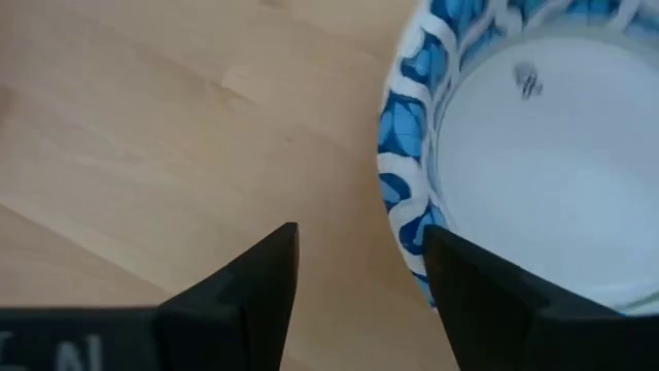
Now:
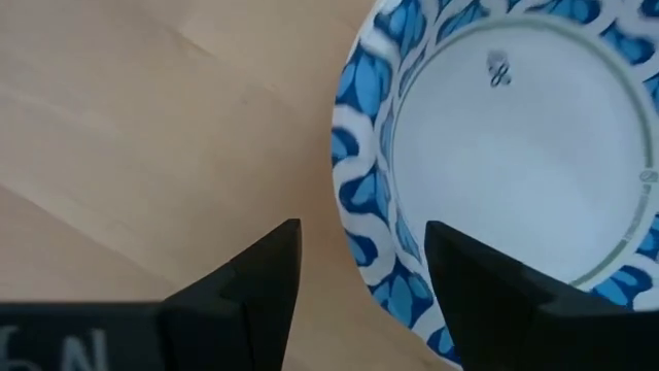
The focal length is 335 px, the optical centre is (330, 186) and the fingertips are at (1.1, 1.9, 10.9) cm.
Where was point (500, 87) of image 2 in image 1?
[534, 97]
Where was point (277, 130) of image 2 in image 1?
[323, 166]
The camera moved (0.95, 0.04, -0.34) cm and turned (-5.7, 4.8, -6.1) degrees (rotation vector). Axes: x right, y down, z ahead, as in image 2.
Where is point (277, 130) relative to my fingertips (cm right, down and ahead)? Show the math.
Same point in image 1: (323, 166)
Lens distortion: small
Corrected for the turn = (323, 166) rotated by (5.7, -4.8, 6.1) degrees = (299, 130)
Disparity in x = 299 - 277 = 22 px
Pixels from centre = 299 - 330 = -31 px
Depth = (focal length × move right - pixels from centre × move ahead) / disparity = (335 × 0.95 - (-31) × (-0.34)) / 22 = (318.25 - 10.54) / 22 = 307.71 / 22 = 14.0 cm
Right of the camera = (x - centre x) × depth / focal length = (277 - 330) × 14.0 / 335 = -2.2 cm
Down from the camera = (y - centre y) × depth / focal length = (130 - 186) × 14.0 / 335 = -2.3 cm
Offset = (right, down, depth) - fingertips = (-2.2, -2.3, 14.0) - (1.1, 1.9, 10.9) = (-3.3, -4.2, 3.1) cm
Would the fingertips close on that exact spot? no
